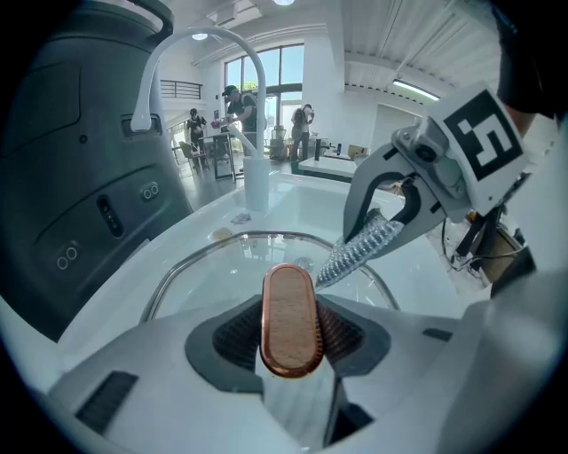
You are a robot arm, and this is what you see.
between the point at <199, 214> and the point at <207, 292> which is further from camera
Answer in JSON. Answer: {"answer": "point at <199, 214>"}
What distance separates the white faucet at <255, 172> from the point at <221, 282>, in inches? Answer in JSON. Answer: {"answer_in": 8.3}
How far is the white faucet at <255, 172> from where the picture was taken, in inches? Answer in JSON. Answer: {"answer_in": 10.1}
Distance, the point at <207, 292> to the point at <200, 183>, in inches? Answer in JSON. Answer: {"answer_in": 119.5}
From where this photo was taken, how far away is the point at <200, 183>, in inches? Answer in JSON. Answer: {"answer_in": 97.0}
